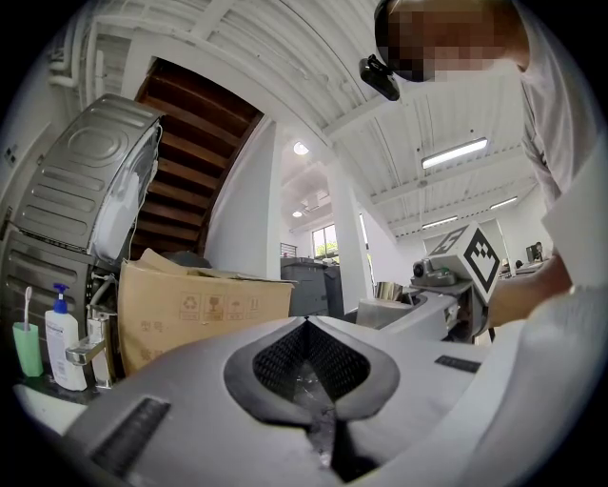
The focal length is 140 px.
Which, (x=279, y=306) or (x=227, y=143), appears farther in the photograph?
(x=227, y=143)

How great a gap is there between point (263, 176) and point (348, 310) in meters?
1.417

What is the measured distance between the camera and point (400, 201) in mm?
3235

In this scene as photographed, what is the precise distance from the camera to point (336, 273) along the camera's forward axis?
1669 mm

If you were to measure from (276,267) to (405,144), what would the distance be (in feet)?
8.523

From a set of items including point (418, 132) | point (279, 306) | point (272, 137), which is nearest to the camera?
point (279, 306)

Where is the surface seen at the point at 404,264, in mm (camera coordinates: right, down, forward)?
(3968, 832, 4944)

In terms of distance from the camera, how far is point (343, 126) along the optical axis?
4.704 ft

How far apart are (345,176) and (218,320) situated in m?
1.829

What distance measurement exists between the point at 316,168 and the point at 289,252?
2.477 meters

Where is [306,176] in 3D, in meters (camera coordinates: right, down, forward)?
(0.059, -1.418, 2.883)

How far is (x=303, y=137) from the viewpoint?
1461 mm

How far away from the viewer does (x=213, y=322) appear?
32.0cm

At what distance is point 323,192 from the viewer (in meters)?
3.321

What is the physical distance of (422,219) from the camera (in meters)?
3.800

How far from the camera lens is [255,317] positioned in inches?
16.23

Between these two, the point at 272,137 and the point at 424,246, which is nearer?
the point at 272,137

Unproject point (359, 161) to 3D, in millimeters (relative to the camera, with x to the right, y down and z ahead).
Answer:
(931, -1386, 2143)

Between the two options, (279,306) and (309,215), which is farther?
(309,215)

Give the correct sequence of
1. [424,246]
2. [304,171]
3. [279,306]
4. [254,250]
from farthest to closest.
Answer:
[424,246], [304,171], [254,250], [279,306]

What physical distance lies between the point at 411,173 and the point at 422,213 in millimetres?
2307

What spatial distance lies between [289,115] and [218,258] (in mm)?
1735

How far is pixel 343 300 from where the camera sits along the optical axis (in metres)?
1.324
